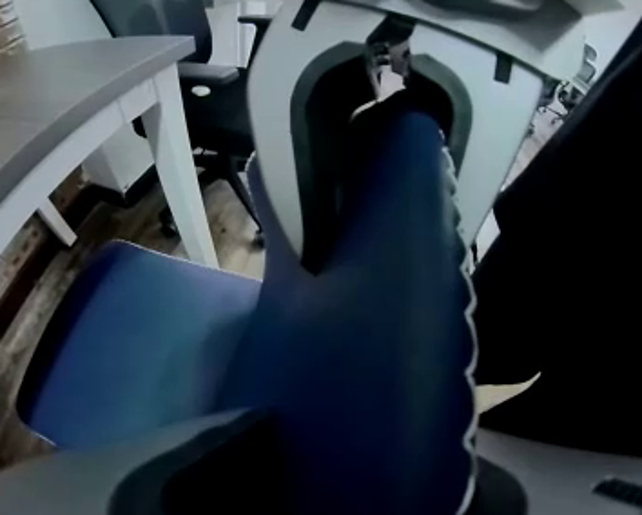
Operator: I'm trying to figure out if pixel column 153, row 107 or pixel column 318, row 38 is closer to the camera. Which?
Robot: pixel column 318, row 38
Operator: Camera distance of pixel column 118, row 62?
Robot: 25 centimeters
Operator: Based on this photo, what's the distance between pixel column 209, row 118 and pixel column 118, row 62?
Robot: 49 centimeters
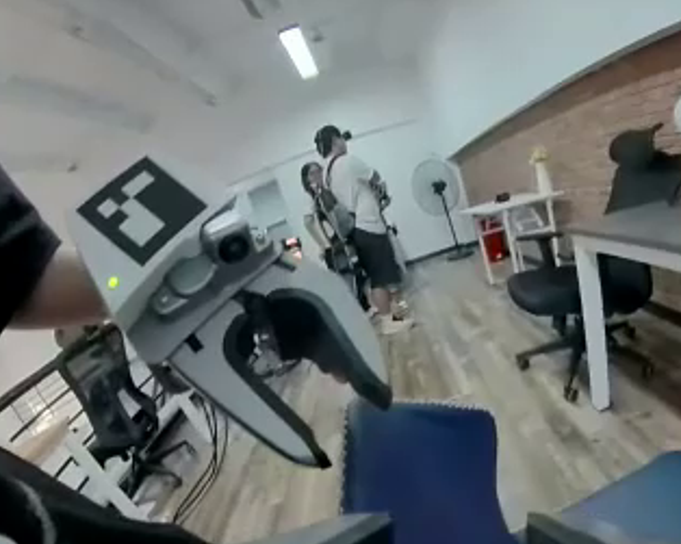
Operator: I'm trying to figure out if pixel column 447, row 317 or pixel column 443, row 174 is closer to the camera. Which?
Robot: pixel column 447, row 317
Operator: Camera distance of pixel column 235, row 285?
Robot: 21 centimeters
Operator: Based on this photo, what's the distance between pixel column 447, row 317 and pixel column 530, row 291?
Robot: 129 centimeters
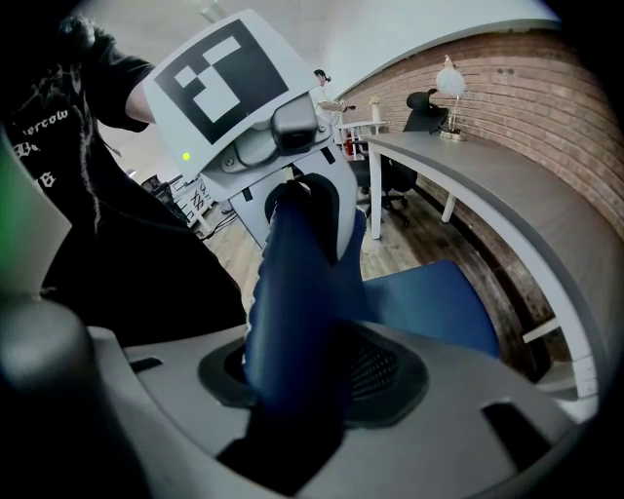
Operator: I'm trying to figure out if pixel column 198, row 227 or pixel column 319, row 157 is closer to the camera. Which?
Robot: pixel column 319, row 157
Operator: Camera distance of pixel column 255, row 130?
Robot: 8 centimeters
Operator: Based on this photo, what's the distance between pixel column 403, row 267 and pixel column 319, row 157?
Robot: 98 centimeters
